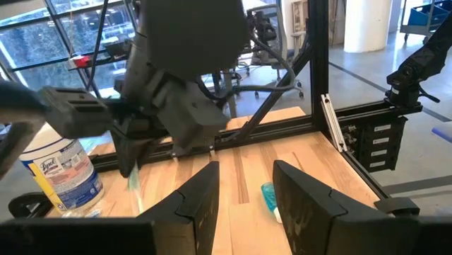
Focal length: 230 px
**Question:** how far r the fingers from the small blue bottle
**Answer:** 0.369 meters

